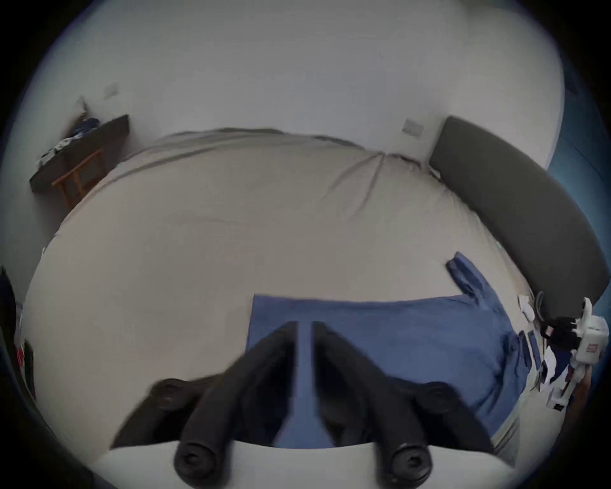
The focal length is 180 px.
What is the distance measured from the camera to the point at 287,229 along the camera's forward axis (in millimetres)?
371

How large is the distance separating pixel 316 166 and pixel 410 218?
0.383 meters

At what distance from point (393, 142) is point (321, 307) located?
1274 mm

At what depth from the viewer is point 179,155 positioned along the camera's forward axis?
572mm

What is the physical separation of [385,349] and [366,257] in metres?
0.188

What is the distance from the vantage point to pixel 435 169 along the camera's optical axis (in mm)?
1054

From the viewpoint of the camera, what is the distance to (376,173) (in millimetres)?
724

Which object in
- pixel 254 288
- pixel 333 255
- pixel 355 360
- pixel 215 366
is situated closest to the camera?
pixel 355 360

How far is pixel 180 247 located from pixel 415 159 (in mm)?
1528

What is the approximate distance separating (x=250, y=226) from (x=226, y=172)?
11.12 inches

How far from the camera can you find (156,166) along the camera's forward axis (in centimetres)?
49.8

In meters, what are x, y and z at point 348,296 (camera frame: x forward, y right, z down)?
(0.285, 0.071, 0.085)

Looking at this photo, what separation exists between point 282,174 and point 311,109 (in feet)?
2.197

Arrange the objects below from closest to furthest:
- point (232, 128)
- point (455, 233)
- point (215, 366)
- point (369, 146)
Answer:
1. point (215, 366)
2. point (455, 233)
3. point (232, 128)
4. point (369, 146)

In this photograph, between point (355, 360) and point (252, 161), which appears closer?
point (355, 360)

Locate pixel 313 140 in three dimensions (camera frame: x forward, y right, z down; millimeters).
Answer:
(927, 45, -600)

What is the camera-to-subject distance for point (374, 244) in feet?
1.262

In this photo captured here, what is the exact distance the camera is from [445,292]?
32.0 cm

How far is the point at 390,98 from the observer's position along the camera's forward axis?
2.666 feet

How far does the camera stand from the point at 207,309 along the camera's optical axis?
22.9 cm

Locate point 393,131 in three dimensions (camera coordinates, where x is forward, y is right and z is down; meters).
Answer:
(0.983, 0.598, -0.777)

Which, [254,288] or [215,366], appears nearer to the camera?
[215,366]
